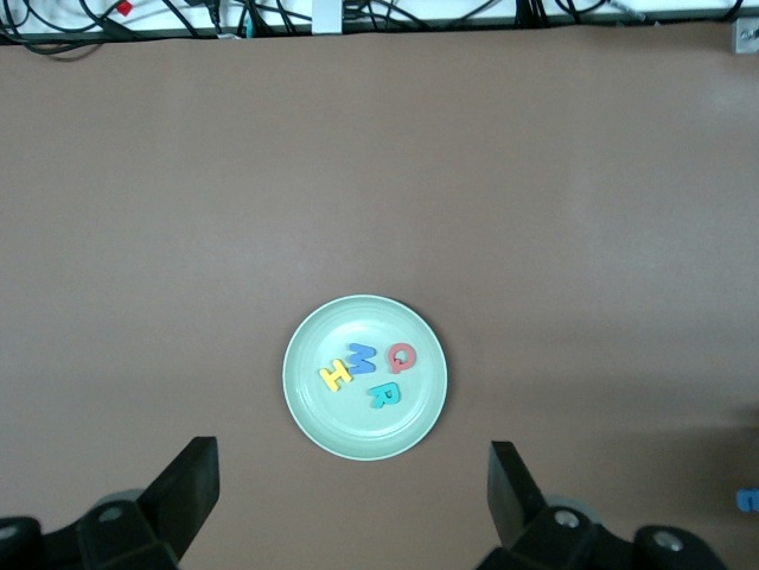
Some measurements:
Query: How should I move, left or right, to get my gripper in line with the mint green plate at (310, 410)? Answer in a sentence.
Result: In the photo, the mint green plate at (310, 410) is found to the left of the gripper.
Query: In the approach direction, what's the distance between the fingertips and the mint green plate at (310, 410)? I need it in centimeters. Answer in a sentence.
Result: Along the tool axis, the mint green plate at (310, 410) sits beyond the tool tip by 39.9cm.
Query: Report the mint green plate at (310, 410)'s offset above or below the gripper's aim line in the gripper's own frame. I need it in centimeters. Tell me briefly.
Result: The gripper should go 12.3cm down.
